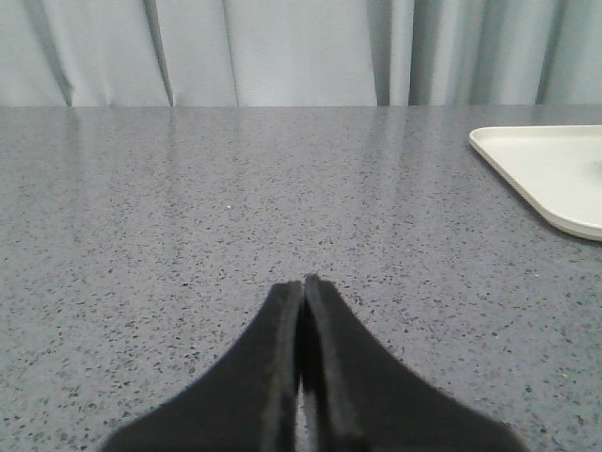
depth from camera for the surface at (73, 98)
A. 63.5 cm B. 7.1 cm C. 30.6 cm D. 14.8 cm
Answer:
A
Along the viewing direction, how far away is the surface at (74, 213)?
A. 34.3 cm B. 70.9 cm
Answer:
A
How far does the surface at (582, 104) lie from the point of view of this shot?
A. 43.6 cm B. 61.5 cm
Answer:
B
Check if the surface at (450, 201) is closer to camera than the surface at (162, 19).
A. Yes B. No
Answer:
A
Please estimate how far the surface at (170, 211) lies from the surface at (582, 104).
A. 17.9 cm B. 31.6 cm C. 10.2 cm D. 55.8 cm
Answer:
D
